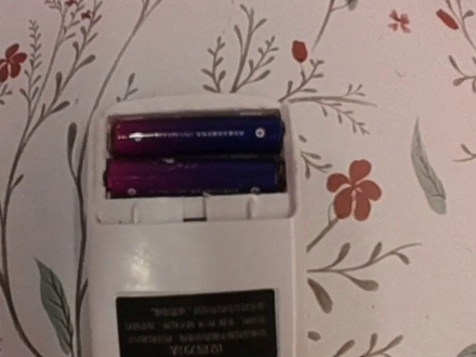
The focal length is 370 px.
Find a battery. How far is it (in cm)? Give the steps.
Location: (256, 134)
Opposite edges: (109, 137), (283, 133)
Size in pixels = sqrt((283 - 109)**2 + (137 - 133)**2) = 174 px
Physical size ~ 4.4 cm
Depth = focal length * physical size / size in pixels = 370 * 4.4 / 174 = 9.4 cm
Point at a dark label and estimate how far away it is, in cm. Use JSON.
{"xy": [223, 327], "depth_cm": 8.1}
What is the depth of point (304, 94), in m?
0.109
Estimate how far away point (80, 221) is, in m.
0.104
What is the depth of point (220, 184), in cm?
8.8
